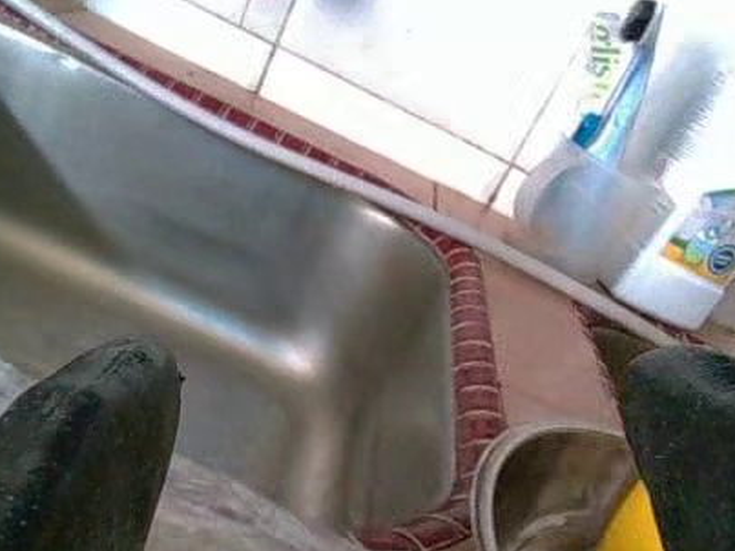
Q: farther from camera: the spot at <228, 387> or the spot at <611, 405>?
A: spot at <228, 387>
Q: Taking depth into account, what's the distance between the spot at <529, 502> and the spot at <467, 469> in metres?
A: 0.046
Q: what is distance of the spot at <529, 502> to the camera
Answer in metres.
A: 0.202
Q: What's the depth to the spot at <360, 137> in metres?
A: 0.538
